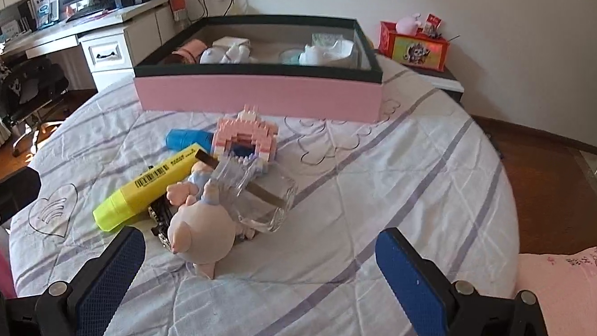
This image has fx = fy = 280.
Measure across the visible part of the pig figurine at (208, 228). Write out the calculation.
Real span: about 3.8 cm
Opposite edges: (178, 210), (233, 243)
Apparent span = sqrt((233 - 178)^2 + (243 - 210)^2) = 64 px
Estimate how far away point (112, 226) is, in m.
0.181
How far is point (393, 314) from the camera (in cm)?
12.7
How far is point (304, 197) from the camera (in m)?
0.207
